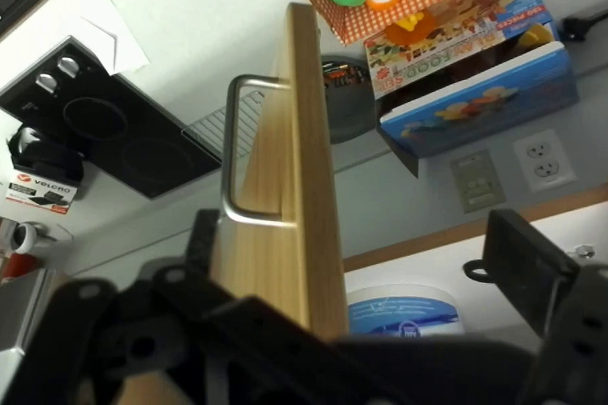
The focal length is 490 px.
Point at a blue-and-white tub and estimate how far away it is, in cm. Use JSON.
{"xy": [401, 311], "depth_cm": 57.2}
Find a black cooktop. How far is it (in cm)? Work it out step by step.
Position in the image: (110, 116)
Edges: (30, 69), (183, 184)
Apparent size = √((183 - 30)² + (184 - 69)²) = 191 px
True size ≈ 48.7 cm
Distance = focal length × true size / apparent size = 490 × 48.7 / 191 = 124.9 cm
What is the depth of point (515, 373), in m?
0.086
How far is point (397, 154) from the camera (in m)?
0.912
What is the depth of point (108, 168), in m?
1.307
